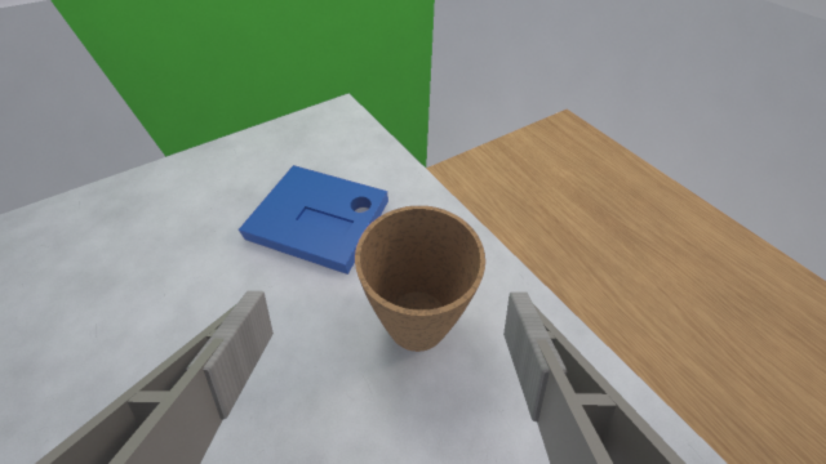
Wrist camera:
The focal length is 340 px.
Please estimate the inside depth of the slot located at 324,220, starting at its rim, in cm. 0.4
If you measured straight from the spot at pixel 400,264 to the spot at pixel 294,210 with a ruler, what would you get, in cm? 13.7
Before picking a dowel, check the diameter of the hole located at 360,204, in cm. 2.1
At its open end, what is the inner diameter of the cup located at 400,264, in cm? 7.2
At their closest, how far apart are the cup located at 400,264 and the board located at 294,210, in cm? 4.9
